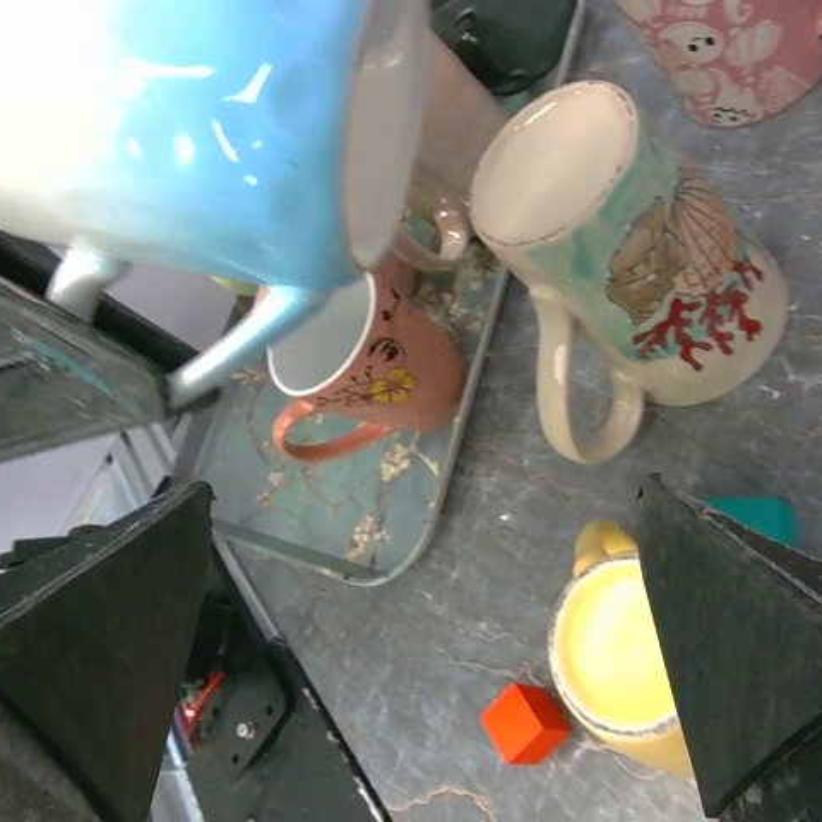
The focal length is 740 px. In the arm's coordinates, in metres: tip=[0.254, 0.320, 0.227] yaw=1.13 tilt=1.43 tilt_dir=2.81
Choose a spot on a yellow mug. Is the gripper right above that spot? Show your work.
Yellow mug: at (608, 672)
Where the gripper would land: (762, 655)
Offset right in the image ≈ -0.020 m
Offset up in the image ≈ -0.017 m
Image right, in the arm's axes = (cos(yaw), sin(yaw)) = (cos(1.13), sin(1.13)) = (0.427, 0.904)
Image up, in the arm's axes = (-sin(yaw), cos(yaw)) = (-0.904, 0.427)
Move = offset right × image right + offset up × image up = -0.020 × (0.427, 0.904) + (-0.017) × (-0.904, 0.427) = (0.007, -0.025) m
Target = tip + move = (0.254, 0.320) + (0.007, -0.025) = (0.261, 0.295) m
Length of the move = √(0.007² + (-0.025)²) = 0.026 m
Lined up (within 0.02 m)? 0.026 ≥ 0.02, so no
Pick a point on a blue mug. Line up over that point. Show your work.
Blue mug: at (185, 136)
Where the gripper would land: (762, 655)
Offset right in the image ≈ -0.009 m
Offset up in the image ≈ 0.057 m
Image right, in the arm's axes = (cos(yaw), sin(yaw)) = (cos(1.13), sin(1.13)) = (0.427, 0.904)
Image up, in the arm's axes = (-sin(yaw), cos(yaw)) = (-0.904, 0.427)
Move = offset right × image right + offset up × image up = -0.009 × (0.427, 0.904) + 0.057 × (-0.904, 0.427) = (-0.055, 0.016) m
Target = tip + move = (0.254, 0.320) + (-0.055, 0.016) = (0.199, 0.336) m
Length of the move = √((-0.055)² + 0.016²) = 0.057 m
Lined up before moving (within 0.02 m)? 0.057 ≥ 0.02, so no
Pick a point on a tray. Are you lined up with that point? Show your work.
Tray: at (341, 514)
Where the gripper would land: (762, 655)
Offset right in the image ≈ -0.246 m
Offset up in the image ≈ 0.121 m
Image right, in the arm's axes = (cos(yaw), sin(yaw)) = (cos(1.13), sin(1.13)) = (0.427, 0.904)
Image up, in the arm's axes = (-sin(yaw), cos(yaw)) = (-0.904, 0.427)
Move = offset right × image right + offset up × image up = -0.246 × (0.427, 0.904) + 0.121 × (-0.904, 0.427) = (-0.214, -0.171) m
Target = tip + move = (0.254, 0.320) + (-0.214, -0.171) = (0.040, 0.149) m
Length of the move = √((-0.214)² + (-0.171)²) = 0.274 m
Lined up (within 0.02 m)? 0.274 ≥ 0.02, so no
